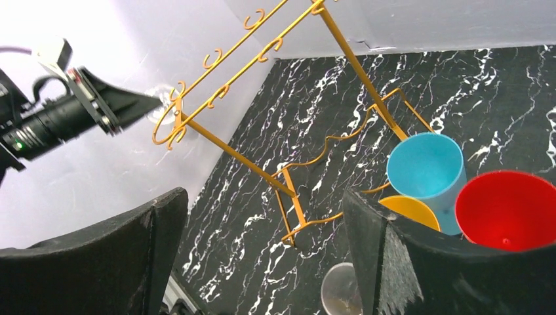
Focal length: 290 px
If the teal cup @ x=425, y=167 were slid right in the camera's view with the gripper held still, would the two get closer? no
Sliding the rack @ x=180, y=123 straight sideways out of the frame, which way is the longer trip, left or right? right
